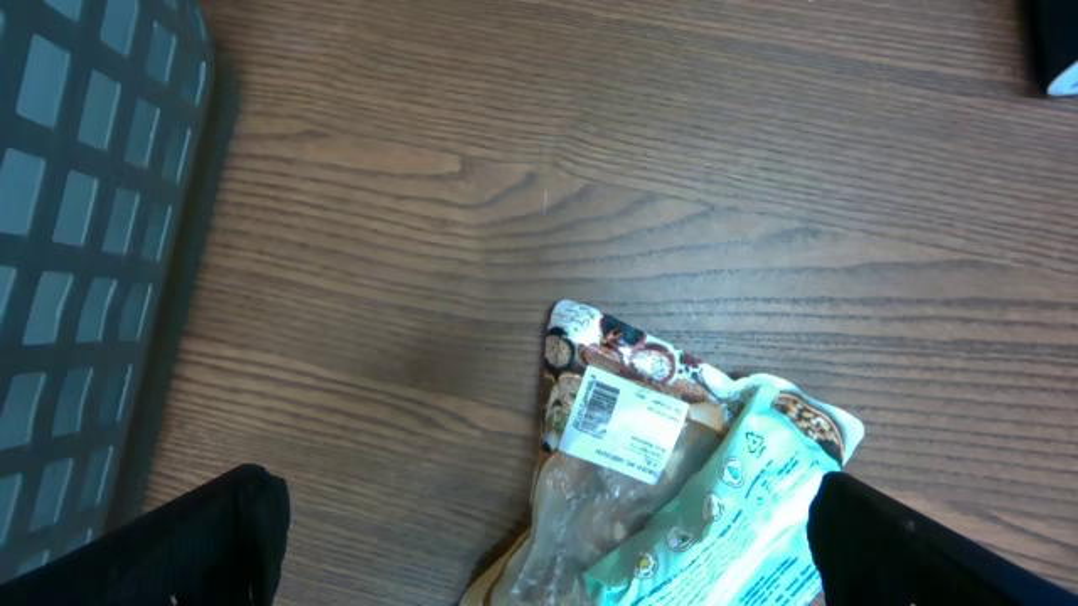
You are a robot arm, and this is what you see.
How far from the camera would you say the white barcode label at x=627, y=419 is?
[A] 0.11 metres [B] 0.24 metres
B
Could you tell me whether the white barcode label at x=627, y=419 would fit into a gap 0.02 metres wide?
[A] No [B] Yes
A
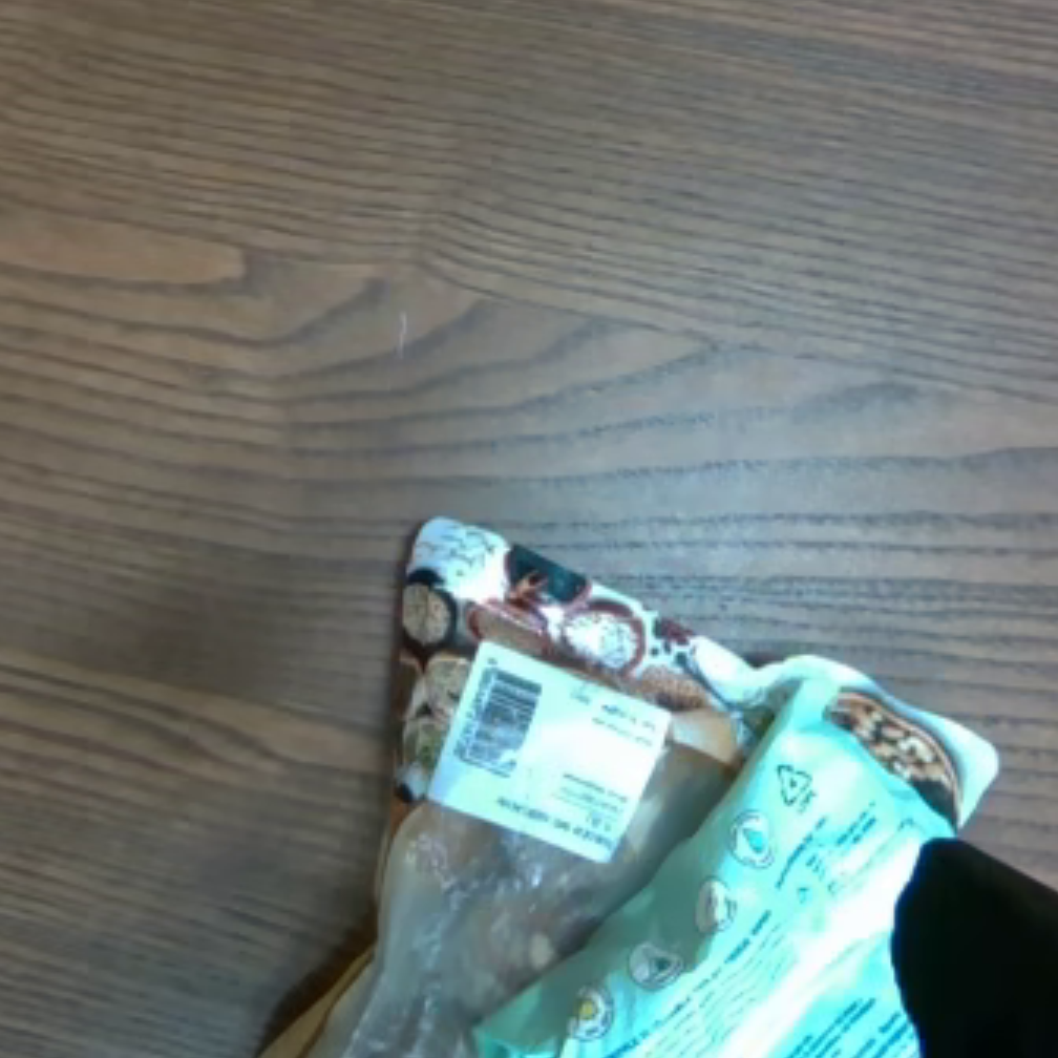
How far from the camera would you say the white barcode label at x=555, y=741 is?
[A] 0.24 metres [B] 0.13 metres
A
